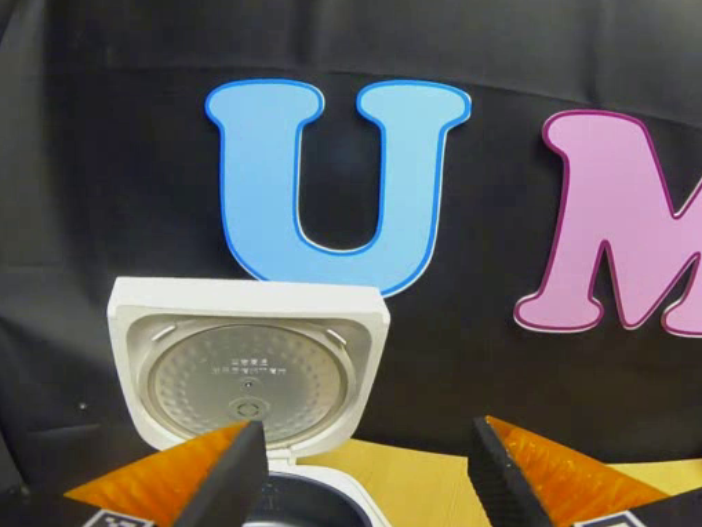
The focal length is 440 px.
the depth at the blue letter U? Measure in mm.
Approx. 537mm.

